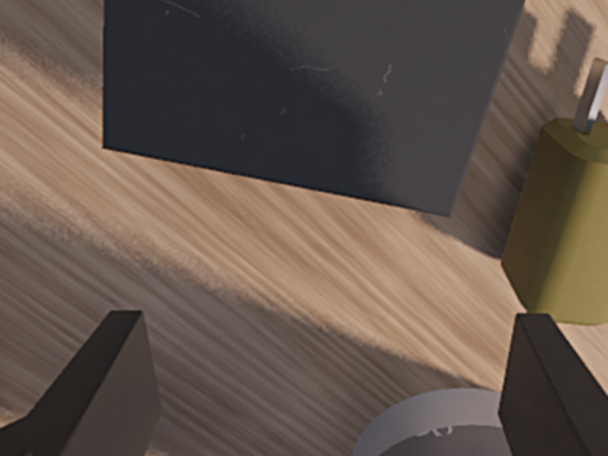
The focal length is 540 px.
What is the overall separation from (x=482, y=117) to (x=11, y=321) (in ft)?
0.479

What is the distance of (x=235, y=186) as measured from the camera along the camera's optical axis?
14.1 cm

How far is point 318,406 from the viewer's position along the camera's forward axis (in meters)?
0.173

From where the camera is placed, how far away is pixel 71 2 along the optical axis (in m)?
0.123

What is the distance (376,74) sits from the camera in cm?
8.5

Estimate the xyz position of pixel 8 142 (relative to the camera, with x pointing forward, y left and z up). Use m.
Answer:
(0.139, 0.073, 0.021)

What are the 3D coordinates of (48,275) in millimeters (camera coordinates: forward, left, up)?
(156, 72, -13)

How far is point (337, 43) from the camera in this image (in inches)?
3.29

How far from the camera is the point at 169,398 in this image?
0.575ft

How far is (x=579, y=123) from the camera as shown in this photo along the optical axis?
11.3cm

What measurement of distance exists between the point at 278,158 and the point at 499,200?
0.071 meters

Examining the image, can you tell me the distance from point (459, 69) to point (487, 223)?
0.217 ft

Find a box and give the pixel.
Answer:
(312, 59)

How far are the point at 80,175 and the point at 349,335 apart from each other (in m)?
0.086

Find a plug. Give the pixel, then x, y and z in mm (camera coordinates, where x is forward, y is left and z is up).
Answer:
[588,206], at (107, -58, 4)

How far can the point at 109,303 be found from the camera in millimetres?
159
